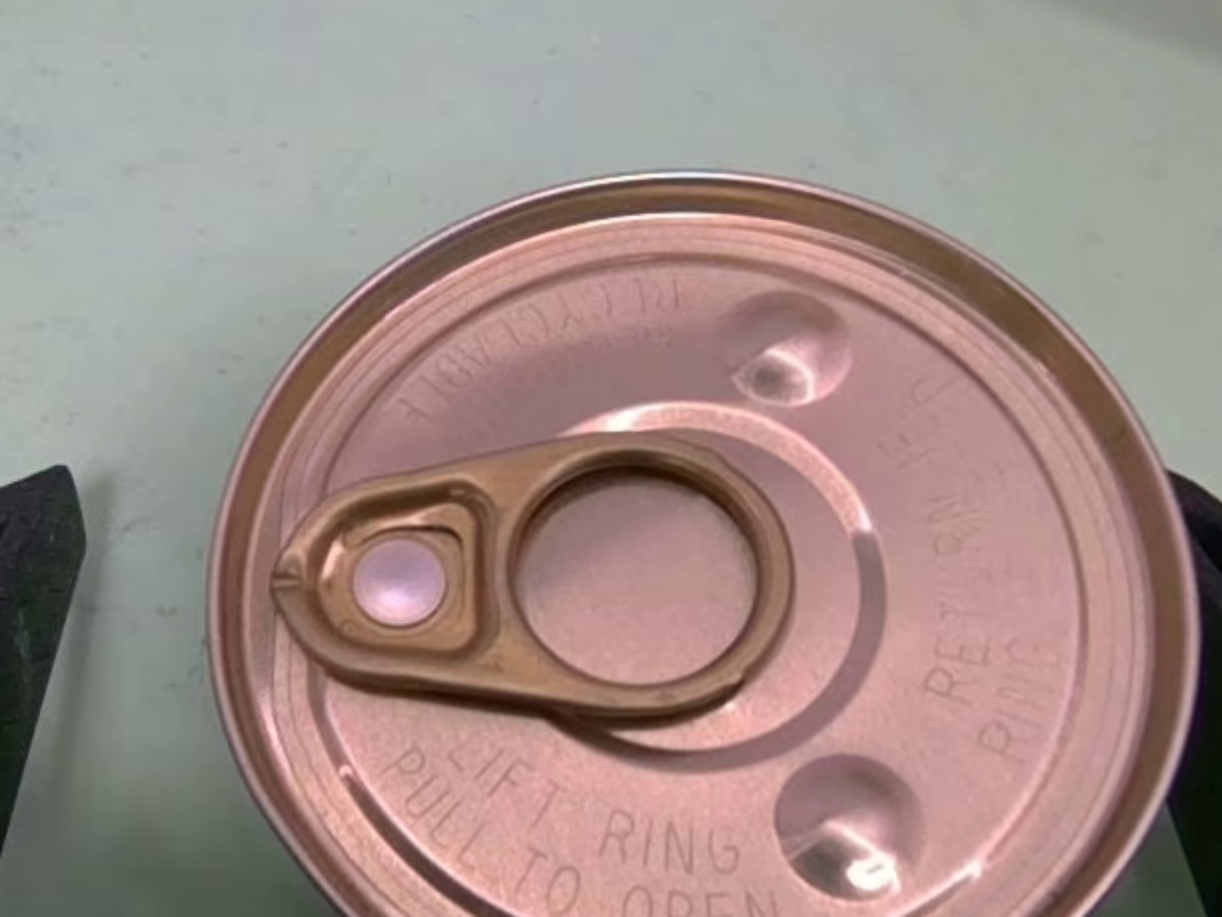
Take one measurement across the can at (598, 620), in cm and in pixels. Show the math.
Actual size ≈ 6.6 cm
Edge pixels: (210, 620), (1195, 620)
Size in pixels = 1195 − 210 = 985 px
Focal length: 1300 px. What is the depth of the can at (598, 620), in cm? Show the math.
Distance from the camera = focal length × actual size / size in pixels = 1300 × 6.6 / 985 = 8.7 cm
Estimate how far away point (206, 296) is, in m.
0.146
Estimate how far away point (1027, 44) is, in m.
0.149
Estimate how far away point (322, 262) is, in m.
0.146
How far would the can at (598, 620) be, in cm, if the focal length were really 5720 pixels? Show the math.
Distance from the camera = focal length × actual size / size in pixels = 5720 × 6.6 / 985 = 38.3 cm
